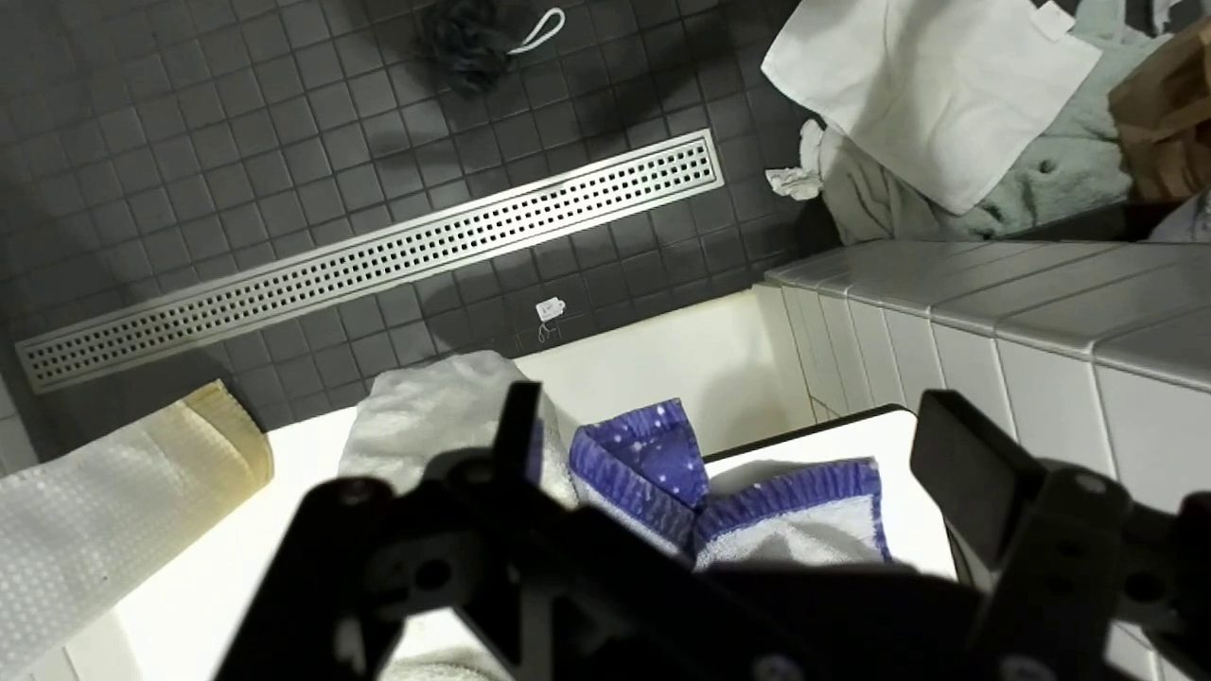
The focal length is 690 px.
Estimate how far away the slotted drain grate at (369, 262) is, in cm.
87.7
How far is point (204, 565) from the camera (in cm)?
92.7
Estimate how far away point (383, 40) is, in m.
0.862
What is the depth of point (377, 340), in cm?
92.8
